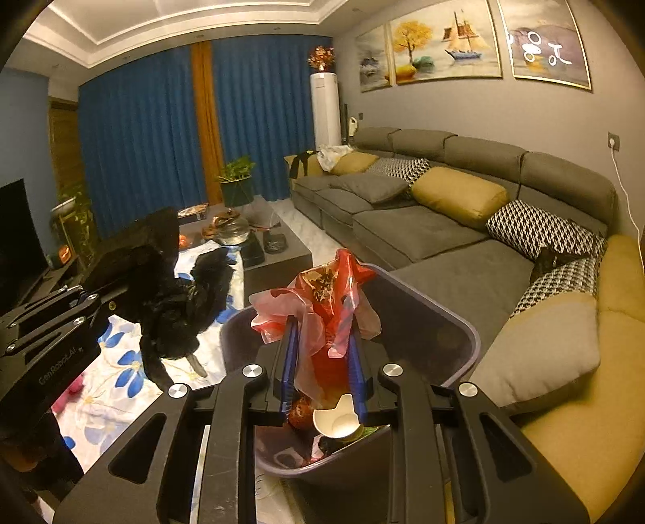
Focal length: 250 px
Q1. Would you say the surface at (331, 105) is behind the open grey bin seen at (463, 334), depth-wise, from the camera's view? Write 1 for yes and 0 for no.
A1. 1

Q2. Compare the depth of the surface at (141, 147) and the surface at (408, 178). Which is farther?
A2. the surface at (141, 147)

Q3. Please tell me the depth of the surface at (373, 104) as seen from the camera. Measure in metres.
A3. around 2.4 m

